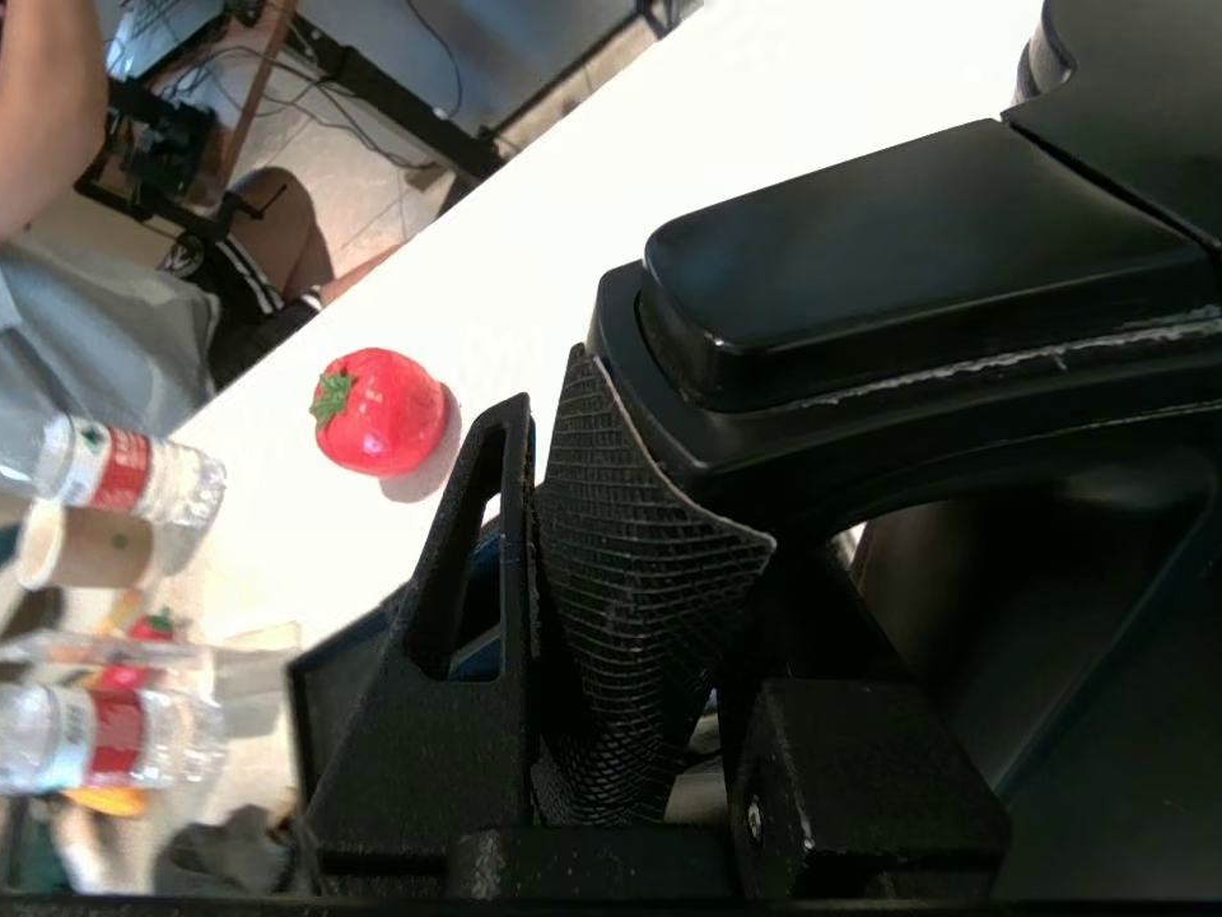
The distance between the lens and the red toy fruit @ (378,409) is 0.459 metres.
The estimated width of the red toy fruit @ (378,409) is 0.078 metres.
